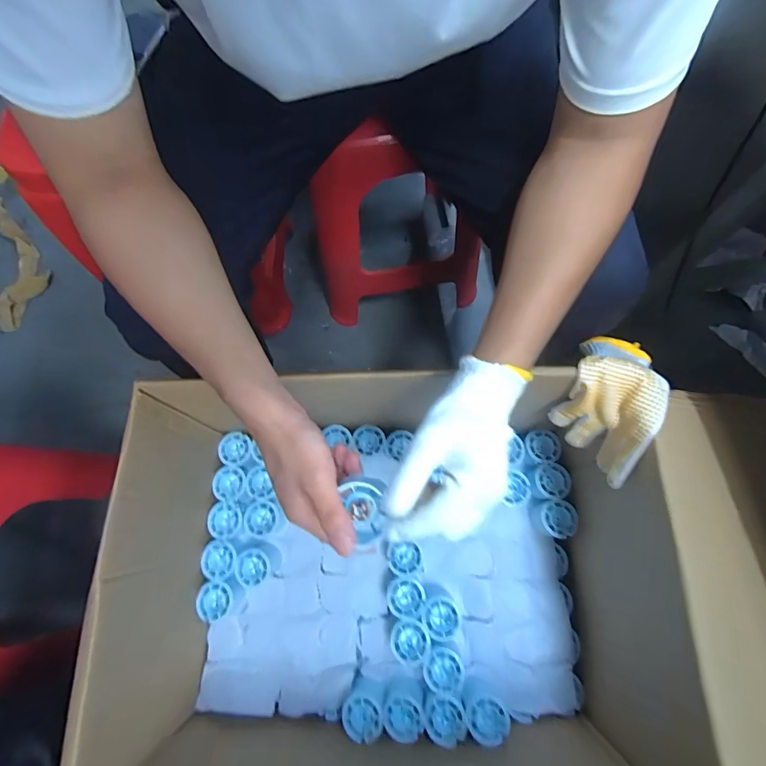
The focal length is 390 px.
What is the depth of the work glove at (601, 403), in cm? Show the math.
Opposite edges: (639, 344), (570, 445)
True size ≈ 14.3 cm
Size in pixels = √((639 − 570)² + (445 − 344)²) = 122 px
Depth = focal length × true size / size in pixels = 390 × 14.3 / 122 = 45.7 cm
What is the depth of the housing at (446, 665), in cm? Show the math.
Opposite edges: (442, 644), (442, 693)
True size ≈ 7.1 cm
Size in pixels = 693 − 644 = 49 px
Depth = focal length × true size / size in pixels = 390 × 7.1 / 49 = 56.5 cm
